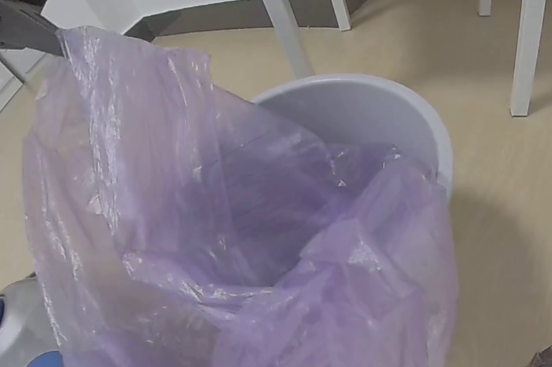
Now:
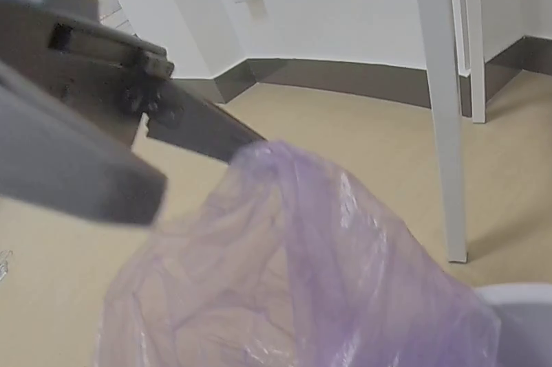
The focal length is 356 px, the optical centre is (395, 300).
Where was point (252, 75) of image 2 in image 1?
[150, 31]
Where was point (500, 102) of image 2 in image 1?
[364, 11]
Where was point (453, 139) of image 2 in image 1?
[292, 41]
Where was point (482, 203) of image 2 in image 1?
hidden
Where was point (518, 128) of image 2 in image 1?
[379, 29]
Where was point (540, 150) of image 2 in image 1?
[395, 41]
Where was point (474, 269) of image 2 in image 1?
hidden
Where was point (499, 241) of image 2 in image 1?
hidden
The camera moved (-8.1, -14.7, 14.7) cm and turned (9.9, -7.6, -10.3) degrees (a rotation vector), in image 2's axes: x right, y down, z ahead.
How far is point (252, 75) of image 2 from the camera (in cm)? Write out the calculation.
In image 1: (150, 31)
Lens distortion: too large to triangulate
Depth by eye ≈ 101.0 cm
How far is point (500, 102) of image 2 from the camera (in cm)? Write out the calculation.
In image 1: (364, 11)
Lens distortion: too large to triangulate
Depth by eye ≈ 71.1 cm
